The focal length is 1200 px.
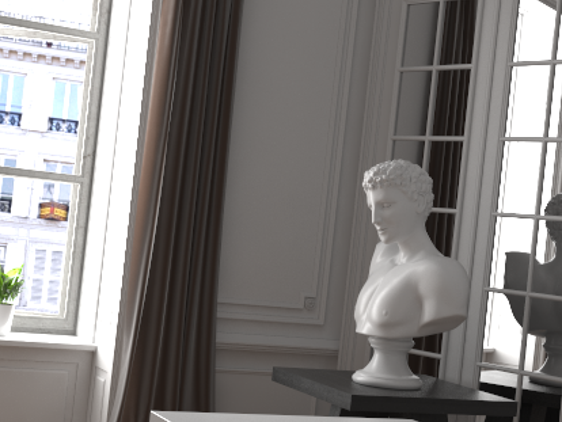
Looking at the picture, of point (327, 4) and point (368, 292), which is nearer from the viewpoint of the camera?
point (368, 292)

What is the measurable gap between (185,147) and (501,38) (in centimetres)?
153

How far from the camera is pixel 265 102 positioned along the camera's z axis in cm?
583

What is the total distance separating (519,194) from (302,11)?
4.90 feet

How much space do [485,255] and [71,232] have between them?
2253 millimetres

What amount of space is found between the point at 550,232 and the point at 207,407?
5.88ft

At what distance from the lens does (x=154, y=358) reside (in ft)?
17.9

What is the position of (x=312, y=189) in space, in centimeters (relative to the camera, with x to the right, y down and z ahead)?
(16, -11, 595)

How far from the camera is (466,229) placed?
5376 mm

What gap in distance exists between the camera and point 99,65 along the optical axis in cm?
619

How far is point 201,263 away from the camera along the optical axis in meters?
5.63

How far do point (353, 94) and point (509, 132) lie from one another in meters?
1.04

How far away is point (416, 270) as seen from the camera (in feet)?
15.5

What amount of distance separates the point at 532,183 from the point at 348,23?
56.1 inches

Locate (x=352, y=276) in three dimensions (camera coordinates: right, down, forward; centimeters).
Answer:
(35, 32, 591)

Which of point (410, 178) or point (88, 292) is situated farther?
point (88, 292)

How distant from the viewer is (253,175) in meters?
5.82

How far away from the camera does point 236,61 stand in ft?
18.7

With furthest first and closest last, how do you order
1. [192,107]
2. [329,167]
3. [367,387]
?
[329,167] > [192,107] > [367,387]

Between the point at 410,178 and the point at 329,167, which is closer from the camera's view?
the point at 410,178

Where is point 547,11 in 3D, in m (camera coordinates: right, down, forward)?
(1.15, -0.86, 5.14)

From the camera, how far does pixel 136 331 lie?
543 centimetres

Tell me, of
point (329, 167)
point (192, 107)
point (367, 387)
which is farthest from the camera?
point (329, 167)
